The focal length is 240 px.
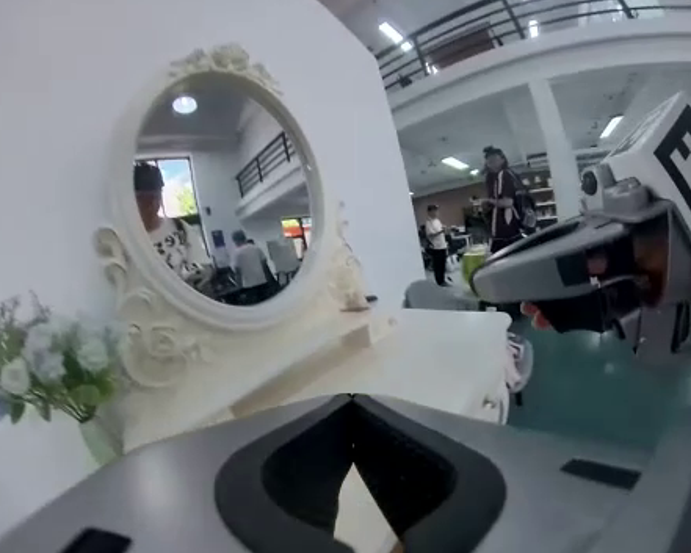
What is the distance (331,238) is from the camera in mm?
676

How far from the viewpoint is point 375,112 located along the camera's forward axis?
0.982 m

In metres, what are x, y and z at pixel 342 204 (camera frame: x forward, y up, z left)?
(0.715, 0.223, 0.010)

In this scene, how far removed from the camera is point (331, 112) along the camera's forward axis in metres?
0.749

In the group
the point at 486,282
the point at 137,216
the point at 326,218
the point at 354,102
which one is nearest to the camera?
the point at 486,282

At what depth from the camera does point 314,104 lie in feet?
2.249

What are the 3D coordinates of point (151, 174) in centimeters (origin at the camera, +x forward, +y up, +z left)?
(37.8, 20.4, 38.8)

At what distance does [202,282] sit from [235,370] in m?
0.192

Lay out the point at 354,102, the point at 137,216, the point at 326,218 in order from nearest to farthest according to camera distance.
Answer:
the point at 137,216
the point at 326,218
the point at 354,102

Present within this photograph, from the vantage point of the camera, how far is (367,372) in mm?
506

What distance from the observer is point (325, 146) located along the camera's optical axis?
2.361ft

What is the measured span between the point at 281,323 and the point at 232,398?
0.225 meters

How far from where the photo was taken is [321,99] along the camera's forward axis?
2.348ft

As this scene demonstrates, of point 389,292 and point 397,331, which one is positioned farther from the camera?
point 389,292

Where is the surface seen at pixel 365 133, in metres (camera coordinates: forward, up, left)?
(0.906, 0.599, -0.083)

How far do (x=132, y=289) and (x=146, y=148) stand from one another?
0.286 metres

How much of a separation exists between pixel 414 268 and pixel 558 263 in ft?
3.468

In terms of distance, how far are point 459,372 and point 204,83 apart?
868 millimetres

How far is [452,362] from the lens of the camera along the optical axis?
1.530ft

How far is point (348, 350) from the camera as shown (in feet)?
2.068

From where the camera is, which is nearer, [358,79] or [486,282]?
[486,282]

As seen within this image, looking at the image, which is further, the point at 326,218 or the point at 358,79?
the point at 358,79

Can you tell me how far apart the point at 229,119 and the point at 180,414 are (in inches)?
25.44
